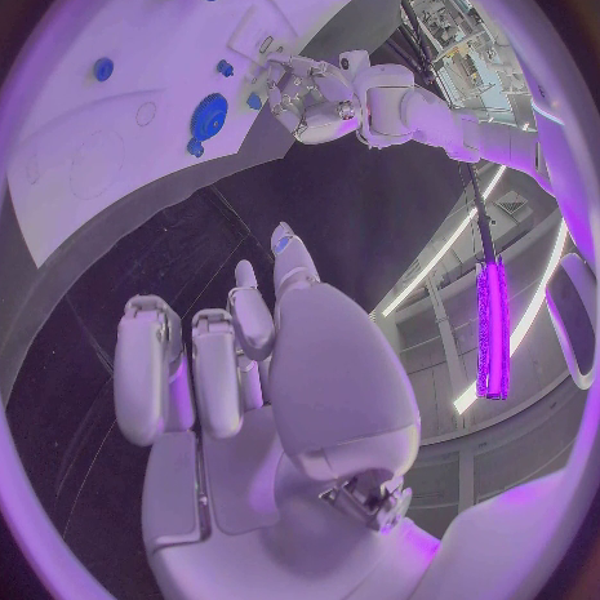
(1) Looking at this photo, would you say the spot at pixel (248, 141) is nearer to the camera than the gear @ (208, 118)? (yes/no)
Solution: No
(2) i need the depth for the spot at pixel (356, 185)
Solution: 902 millimeters
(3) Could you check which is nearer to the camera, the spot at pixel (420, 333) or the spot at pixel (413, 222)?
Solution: The spot at pixel (413, 222)
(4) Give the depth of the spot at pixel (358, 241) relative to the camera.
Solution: 1071 millimeters
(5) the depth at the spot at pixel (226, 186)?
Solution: 796 millimeters
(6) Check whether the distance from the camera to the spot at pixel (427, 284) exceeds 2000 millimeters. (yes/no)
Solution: Yes
